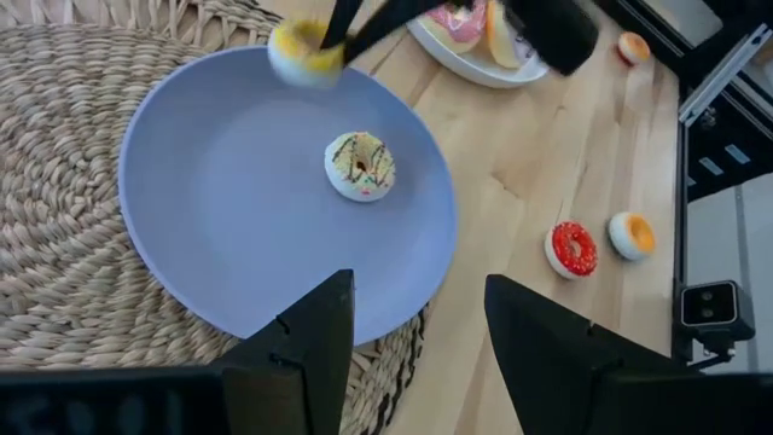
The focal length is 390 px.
**What's the minimum gripper opening that fits around the donut @ <358, 156>?**
1.9 inches.

**If you measured straight from the donut @ <358, 156> to the white plate @ <471, 65> with a ruler, what would you get?**
6.5 inches.

**Give me the depth of the donut @ <358, 156>.**
10.2 inches.

